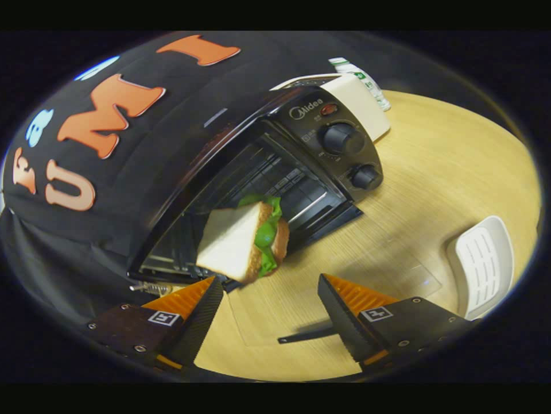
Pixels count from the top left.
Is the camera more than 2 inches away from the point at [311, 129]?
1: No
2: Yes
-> 2
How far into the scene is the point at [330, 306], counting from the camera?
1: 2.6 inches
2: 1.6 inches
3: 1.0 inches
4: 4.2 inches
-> 4
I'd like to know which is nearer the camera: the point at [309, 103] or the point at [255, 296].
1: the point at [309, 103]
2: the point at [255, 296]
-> 1
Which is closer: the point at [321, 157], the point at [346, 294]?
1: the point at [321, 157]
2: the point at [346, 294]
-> 2
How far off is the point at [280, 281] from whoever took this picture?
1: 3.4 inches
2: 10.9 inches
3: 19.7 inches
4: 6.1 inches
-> 2
